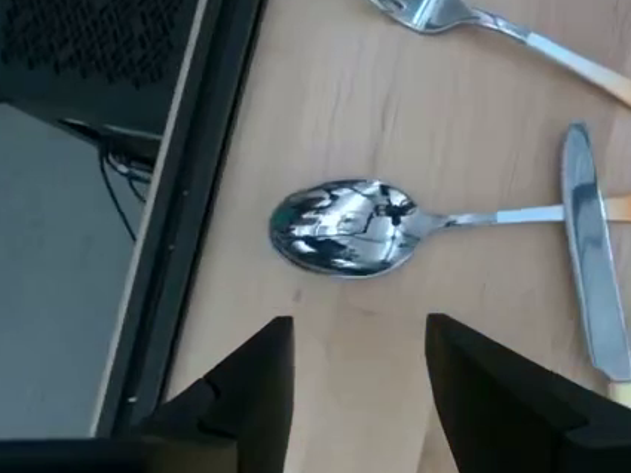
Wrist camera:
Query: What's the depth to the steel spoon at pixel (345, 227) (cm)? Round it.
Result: The steel spoon at pixel (345, 227) sits about 18 cm away.
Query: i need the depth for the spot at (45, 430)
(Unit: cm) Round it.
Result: I'd say 106 cm.
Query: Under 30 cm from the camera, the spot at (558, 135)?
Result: yes
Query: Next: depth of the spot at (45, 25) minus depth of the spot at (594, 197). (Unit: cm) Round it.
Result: It's 32 cm deeper.
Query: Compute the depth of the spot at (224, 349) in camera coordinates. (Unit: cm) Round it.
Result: Around 21 cm.
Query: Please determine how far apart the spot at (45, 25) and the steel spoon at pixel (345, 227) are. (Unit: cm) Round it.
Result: Around 50 cm, point to point.
